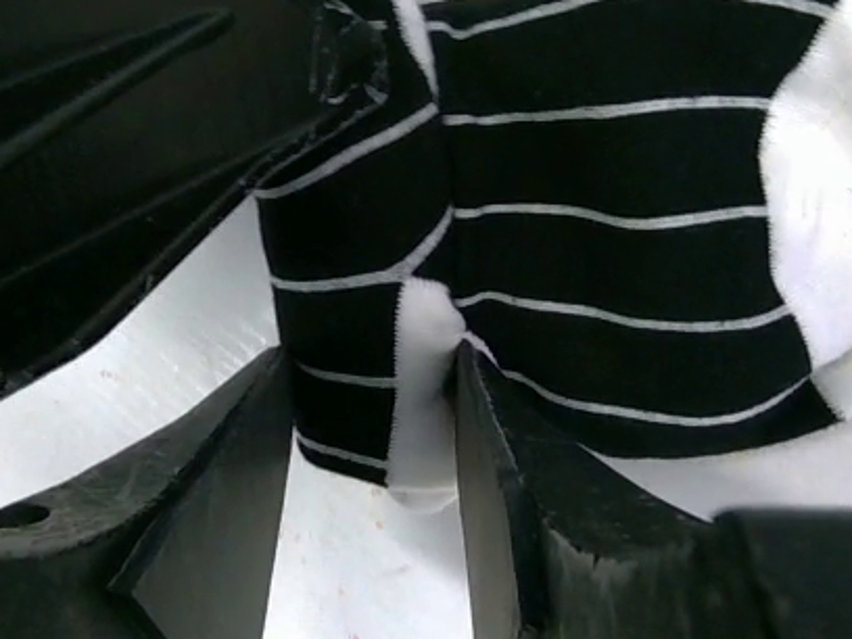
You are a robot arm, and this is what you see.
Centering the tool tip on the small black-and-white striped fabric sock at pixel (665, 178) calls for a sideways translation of 5 centimeters to the right.
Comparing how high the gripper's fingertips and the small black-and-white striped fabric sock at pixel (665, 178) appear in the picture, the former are lower.
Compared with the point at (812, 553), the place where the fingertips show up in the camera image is higher.
